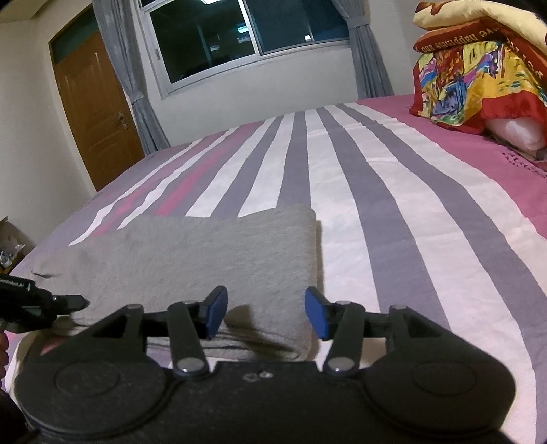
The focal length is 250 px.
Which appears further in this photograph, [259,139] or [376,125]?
[259,139]

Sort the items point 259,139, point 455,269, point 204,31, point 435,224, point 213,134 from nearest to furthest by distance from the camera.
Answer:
point 455,269, point 435,224, point 259,139, point 213,134, point 204,31

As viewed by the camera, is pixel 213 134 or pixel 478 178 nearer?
pixel 478 178

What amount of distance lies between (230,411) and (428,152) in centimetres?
47.8

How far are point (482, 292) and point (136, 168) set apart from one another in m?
1.303

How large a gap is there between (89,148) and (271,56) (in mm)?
1980

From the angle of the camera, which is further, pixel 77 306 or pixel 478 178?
pixel 478 178

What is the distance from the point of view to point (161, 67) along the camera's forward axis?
5.624ft

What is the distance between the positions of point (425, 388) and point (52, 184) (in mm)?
2817

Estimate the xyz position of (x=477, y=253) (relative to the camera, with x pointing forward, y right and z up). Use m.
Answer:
(0.165, 0.184, -0.017)

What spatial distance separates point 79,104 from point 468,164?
9.609ft

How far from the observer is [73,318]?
0.697 ft

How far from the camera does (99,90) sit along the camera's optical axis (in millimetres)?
1746

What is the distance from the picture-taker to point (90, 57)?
1.549m

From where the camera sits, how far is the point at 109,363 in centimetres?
5.0

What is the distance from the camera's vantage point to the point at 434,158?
0.344 m

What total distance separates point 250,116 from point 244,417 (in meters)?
2.094

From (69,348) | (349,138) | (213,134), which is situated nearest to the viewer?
(69,348)

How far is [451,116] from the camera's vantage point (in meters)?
0.466

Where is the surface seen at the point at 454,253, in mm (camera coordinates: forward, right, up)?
(177, 162, -17)

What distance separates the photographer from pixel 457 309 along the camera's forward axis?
135 millimetres

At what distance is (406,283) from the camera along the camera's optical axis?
0.172 meters

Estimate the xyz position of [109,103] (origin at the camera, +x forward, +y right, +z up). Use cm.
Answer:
(182.4, -146.4, 121.6)
